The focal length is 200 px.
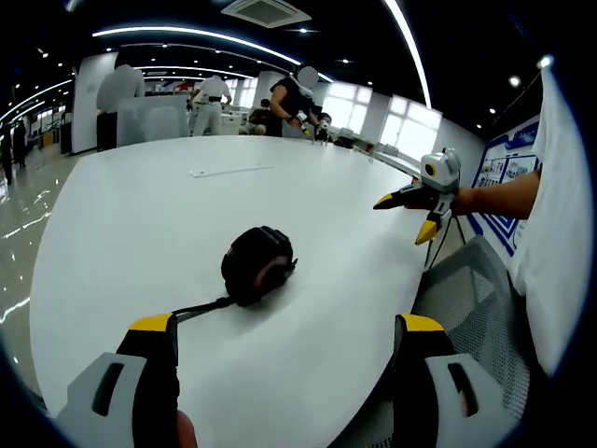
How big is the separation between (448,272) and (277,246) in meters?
0.358

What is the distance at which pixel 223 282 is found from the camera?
24.2cm

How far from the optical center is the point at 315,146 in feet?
4.739

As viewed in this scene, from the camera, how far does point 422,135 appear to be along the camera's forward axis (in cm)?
419.0

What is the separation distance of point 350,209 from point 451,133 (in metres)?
5.593

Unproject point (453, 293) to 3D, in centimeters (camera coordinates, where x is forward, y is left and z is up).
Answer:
(25.5, -28.7, -11.9)

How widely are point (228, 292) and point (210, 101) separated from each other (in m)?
2.788

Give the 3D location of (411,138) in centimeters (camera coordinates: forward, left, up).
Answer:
(441.8, -328.0, 248.4)

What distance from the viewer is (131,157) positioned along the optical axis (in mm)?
539

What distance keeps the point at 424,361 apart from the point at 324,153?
4.241 feet

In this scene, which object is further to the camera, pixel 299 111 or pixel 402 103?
pixel 402 103

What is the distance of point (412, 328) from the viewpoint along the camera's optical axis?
80 mm

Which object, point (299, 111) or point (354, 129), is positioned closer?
point (299, 111)

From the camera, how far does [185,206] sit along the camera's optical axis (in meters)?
0.362

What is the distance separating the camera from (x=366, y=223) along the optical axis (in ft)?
1.610

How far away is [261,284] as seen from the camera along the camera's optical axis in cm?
21.2
